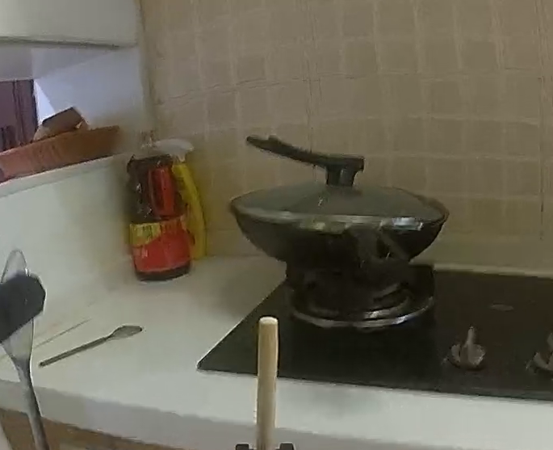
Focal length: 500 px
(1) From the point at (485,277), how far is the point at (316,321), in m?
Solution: 0.337 metres
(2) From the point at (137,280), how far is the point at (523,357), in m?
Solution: 0.729 metres
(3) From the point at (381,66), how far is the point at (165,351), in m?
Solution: 0.646 metres
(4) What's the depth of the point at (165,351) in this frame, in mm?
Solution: 633 millimetres
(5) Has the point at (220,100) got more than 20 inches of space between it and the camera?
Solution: Yes
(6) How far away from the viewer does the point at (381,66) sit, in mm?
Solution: 906 millimetres
